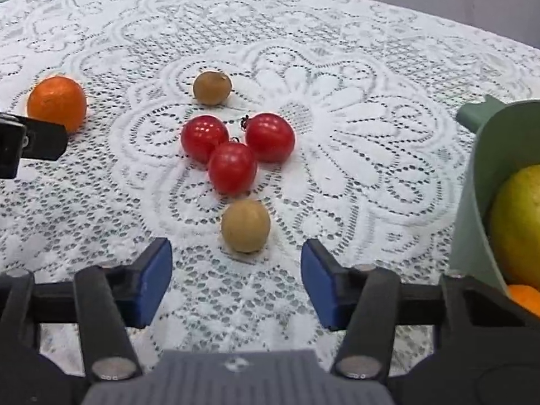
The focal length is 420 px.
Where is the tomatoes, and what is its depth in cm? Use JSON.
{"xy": [236, 146], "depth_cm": 24.4}
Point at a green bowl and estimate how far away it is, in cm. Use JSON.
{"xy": [517, 141], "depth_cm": 19.1}
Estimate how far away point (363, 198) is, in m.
0.246
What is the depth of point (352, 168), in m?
0.266
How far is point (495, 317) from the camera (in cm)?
6.7
